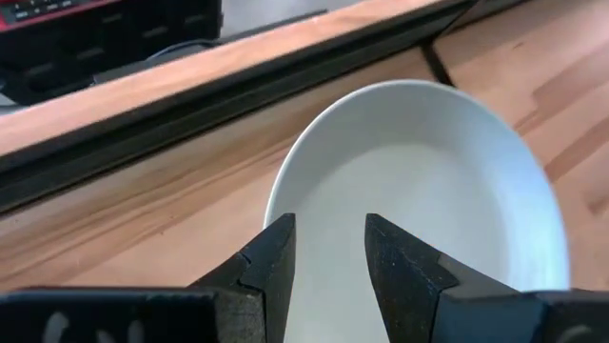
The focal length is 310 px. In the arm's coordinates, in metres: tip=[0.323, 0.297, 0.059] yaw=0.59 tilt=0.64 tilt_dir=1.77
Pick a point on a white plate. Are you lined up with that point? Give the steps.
White plate: at (406, 155)
Where the gripper would land if lowered straight down: (291, 235)
Error right in the image ≈ 0.078 m
Error up in the image ≈ 0.052 m
Image right, in the arm's axes = (cos(yaw), sin(yaw)) = (cos(0.59), sin(0.59)) = (0.831, 0.556)
Image up, in the arm's axes = (-sin(yaw), cos(yaw)) = (-0.556, 0.831)
Move = error right × image right + error up × image up = 0.078 × (0.831, 0.556) + 0.052 × (-0.556, 0.831) = (0.036, 0.087) m
Goal = tip + move = (0.323, 0.297) + (0.036, 0.087) = (0.359, 0.384) m
Length of the move = √(0.036² + 0.087²) = 0.094 m
Lined up (within 0.02 m)? 0.094 ≥ 0.02, so no
